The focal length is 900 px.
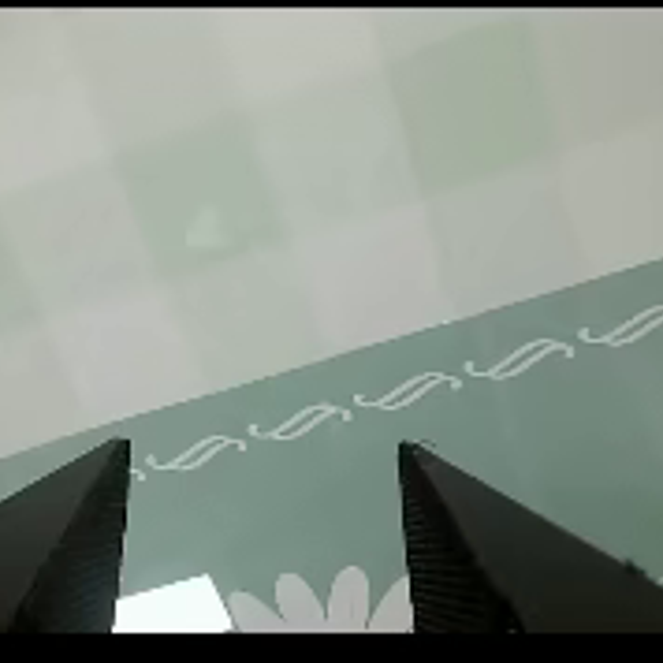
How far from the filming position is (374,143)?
0.252 m

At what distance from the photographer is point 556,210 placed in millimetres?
260

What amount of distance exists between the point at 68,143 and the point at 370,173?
0.086 meters

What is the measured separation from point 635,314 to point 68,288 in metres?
0.169

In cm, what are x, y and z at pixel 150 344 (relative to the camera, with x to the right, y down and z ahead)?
(-5.5, 0.4, 27.2)

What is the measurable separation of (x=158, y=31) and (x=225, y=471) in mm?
136

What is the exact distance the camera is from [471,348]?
0.275 meters

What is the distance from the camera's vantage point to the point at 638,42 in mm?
245

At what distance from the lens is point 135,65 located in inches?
9.56

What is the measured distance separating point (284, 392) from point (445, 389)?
5.0 cm

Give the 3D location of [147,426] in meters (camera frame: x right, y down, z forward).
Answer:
(-0.059, 0.030, 0.282)

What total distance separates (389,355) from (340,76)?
0.084m

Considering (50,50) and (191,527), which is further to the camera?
(191,527)

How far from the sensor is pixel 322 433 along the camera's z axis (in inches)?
11.20

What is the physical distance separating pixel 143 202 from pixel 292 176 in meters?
0.044

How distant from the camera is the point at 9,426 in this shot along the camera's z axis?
281 mm

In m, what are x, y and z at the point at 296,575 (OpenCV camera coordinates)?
(-0.012, 0.083, 0.303)

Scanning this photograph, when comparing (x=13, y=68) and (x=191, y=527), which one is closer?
(x=13, y=68)

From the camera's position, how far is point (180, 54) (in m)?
0.242

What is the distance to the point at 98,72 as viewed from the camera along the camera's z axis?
24.3 centimetres
